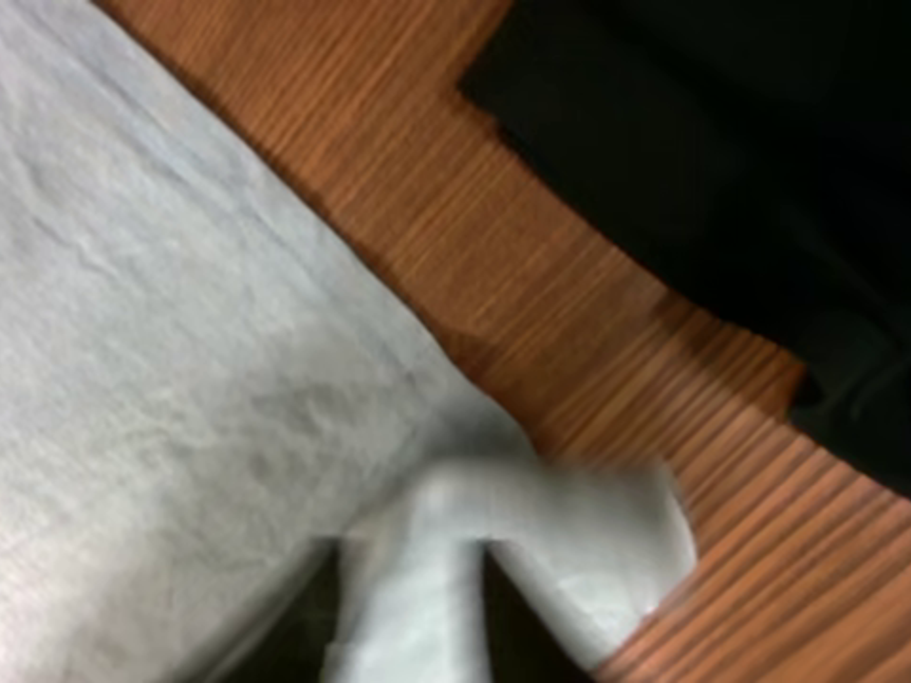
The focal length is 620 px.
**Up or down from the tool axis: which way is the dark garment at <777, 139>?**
up

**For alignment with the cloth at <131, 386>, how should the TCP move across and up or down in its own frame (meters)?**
0.102 m to the left, 0.037 m down

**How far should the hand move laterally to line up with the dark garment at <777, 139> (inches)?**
4.1 in to the right

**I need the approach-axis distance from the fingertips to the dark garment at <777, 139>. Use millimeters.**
110 mm

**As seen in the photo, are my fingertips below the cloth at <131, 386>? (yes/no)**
yes

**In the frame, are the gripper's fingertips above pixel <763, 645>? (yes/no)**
yes

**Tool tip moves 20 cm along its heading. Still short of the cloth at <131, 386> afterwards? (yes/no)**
no

